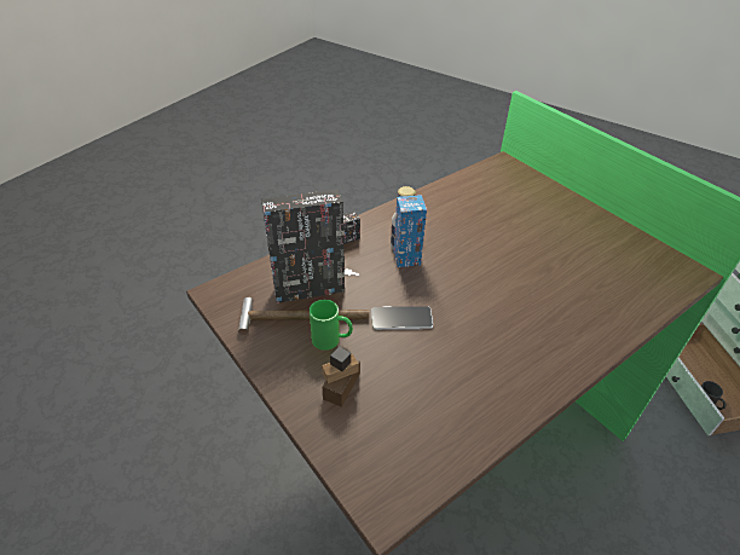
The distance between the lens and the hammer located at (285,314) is 144 cm.
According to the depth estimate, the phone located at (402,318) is 146 cm from the camera.
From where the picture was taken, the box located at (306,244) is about 139 cm away.
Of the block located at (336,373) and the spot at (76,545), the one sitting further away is the spot at (76,545).
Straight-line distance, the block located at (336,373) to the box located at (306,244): 34 cm.
